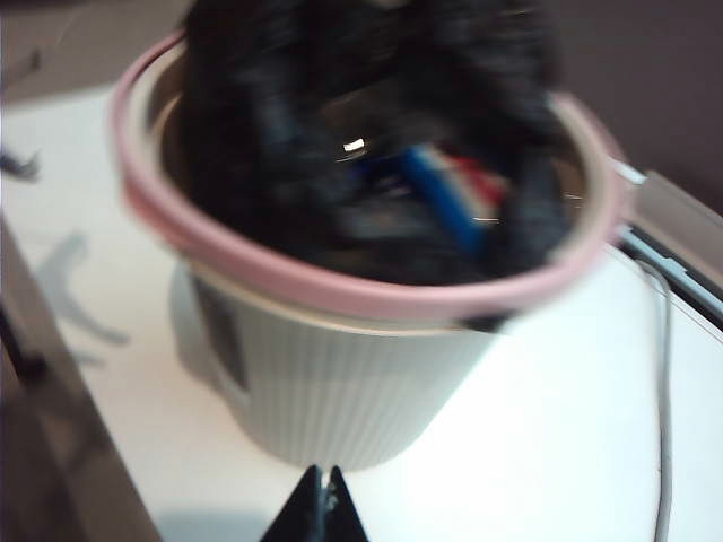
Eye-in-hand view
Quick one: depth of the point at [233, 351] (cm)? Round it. I'd estimate 30 cm.
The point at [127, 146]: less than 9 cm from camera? No.
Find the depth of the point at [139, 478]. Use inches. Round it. About 15 in from the camera.
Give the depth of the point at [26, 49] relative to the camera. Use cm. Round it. About 207 cm from the camera.
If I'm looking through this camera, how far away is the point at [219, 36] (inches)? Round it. Roughly 9 in.
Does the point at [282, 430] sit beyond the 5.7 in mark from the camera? Yes.
